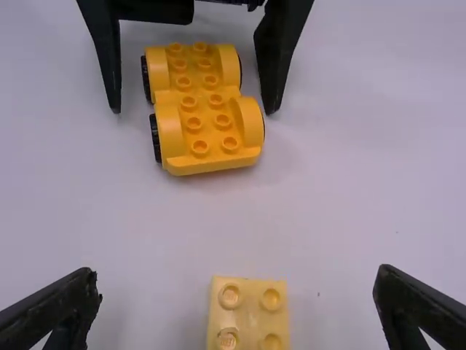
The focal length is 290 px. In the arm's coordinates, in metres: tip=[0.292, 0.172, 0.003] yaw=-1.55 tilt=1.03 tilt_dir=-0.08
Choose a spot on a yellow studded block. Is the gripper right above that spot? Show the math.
Yellow studded block: at (248, 316)
Spot straight below the gripper: (227, 295)
Offset right in the picture ~ 0.009 m
Offset up in the picture ~ -0.007 m
Picture right, in the arm's axes = (cos(yaw), sin(yaw)) = (cos(-1.55), sin(-1.55)) = (0.021, -1.000)
Picture up, in the arm's axes = (-sin(yaw), cos(yaw)) = (1.000, 0.021)
Move = offset right * picture right + offset up * picture up = 0.009 * (0.021, -1.000) + (-0.007) * (1.000, 0.021) = (-0.007, -0.009) m
New position = tip + move = (0.292, 0.172) + (-0.007, -0.009) = (0.285, 0.163) m
Length of the move = sqrt((-0.007)**2 + (-0.009)**2) = 0.011 m
Lined up (within 0.02 m)? 0.011 < 0.02, so yes
